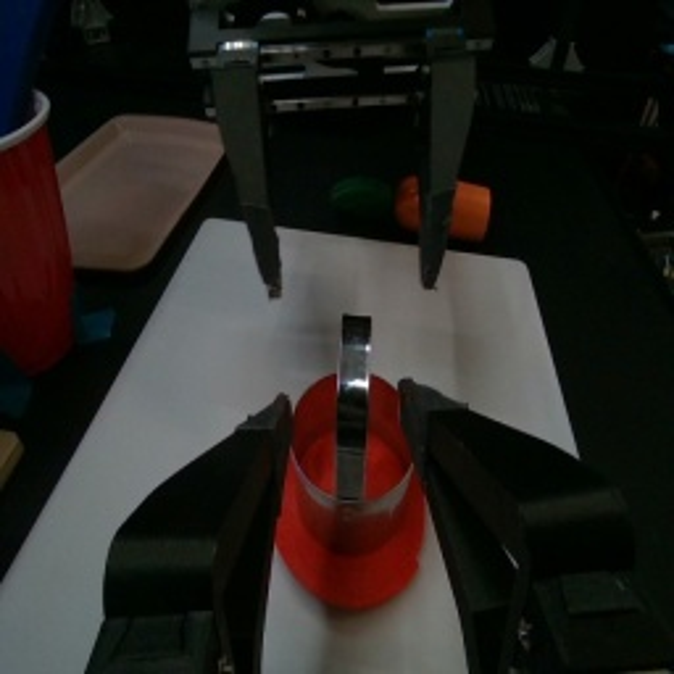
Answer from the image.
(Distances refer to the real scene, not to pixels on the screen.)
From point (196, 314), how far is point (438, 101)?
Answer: The distance from point (196, 314) to point (438, 101) is 7.5 inches.
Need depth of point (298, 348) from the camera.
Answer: The distance from the camera to point (298, 348) is 10.6 inches.
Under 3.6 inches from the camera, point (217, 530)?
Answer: yes
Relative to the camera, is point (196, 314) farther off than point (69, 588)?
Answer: yes
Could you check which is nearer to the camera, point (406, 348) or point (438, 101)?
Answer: The nearer to the camera, of point (406, 348) and point (438, 101), is point (438, 101).
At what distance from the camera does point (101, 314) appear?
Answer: In camera coordinates, point (101, 314) has a depth of 11.0 inches.
